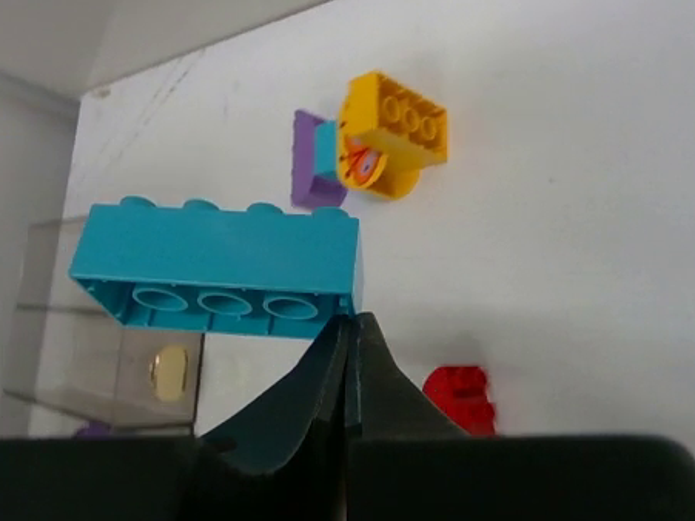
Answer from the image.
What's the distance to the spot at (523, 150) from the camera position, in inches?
12.1 in
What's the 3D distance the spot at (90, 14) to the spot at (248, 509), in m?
0.551 m
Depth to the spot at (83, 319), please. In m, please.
0.620 m
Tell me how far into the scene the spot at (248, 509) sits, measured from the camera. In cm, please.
4.5 cm
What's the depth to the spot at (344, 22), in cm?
41.7 cm
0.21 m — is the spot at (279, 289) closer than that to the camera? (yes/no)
yes
